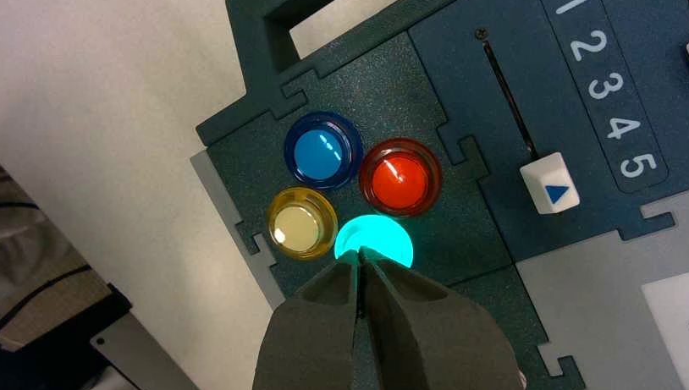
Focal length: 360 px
### Give me the range from the camera to the green button seen at (x=374, y=237).
1. 58 cm 2. 37 cm 3. 15 cm 4. 23 cm
3. 15 cm

### I'd like to know the distance between the spot at (x=620, y=76) and the spot at (x=262, y=312).
1. 6 cm 2. 26 cm 3. 13 cm
2. 26 cm

### How much distance separates the camera from the spot at (x=262, y=312)?
1. 28 cm 2. 47 cm
1. 28 cm

### Which lies at a shorter distance from the camera: the spot at (x=128, y=113) or the spot at (x=597, y=383)?
1. the spot at (x=597, y=383) 2. the spot at (x=128, y=113)
1. the spot at (x=597, y=383)

### How far would I have to move to get from the green button seen at (x=374, y=237) to the spot at (x=128, y=113) in a straight line?
1. 23 cm 2. 15 cm
1. 23 cm

### Which of the spot at (x=2, y=100) and the spot at (x=620, y=76) is at the front, depth-wise?
1. the spot at (x=2, y=100) 2. the spot at (x=620, y=76)
2. the spot at (x=620, y=76)

